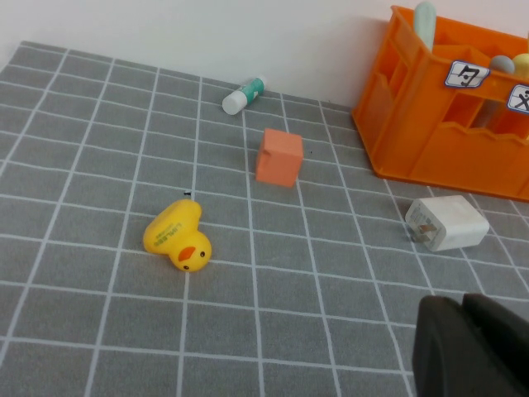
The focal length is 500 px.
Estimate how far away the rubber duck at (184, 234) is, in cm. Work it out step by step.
Real size ≈ 4.5 cm
Opposite edges: (155, 218), (211, 249)
Apparent size = sqrt((211 - 155)^2 + (249 - 218)^2) = 64 px
Distance from the camera = focal length * real size / apparent size = 500 * 4.5 / 64 = 35.2 cm
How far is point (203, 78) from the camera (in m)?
0.60
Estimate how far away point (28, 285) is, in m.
0.32
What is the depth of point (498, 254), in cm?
46.1
